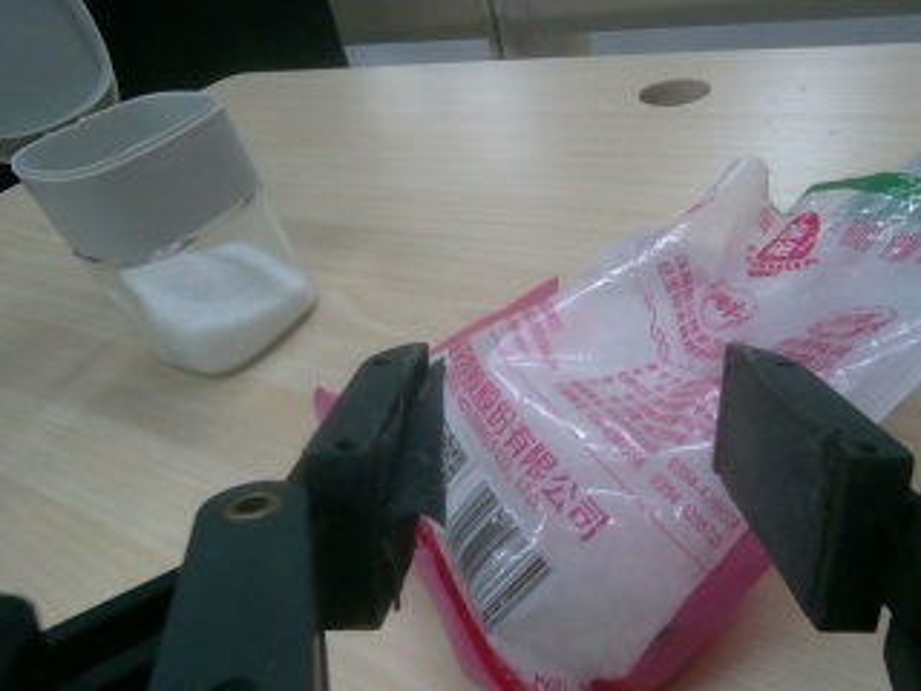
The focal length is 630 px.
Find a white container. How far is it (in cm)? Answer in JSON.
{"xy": [139, 179], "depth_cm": 22.6}
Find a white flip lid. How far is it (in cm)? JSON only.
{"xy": [12, 73], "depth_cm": 25.7}
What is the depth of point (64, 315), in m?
0.36
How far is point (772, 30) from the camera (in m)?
1.64
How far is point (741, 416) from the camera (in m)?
0.10
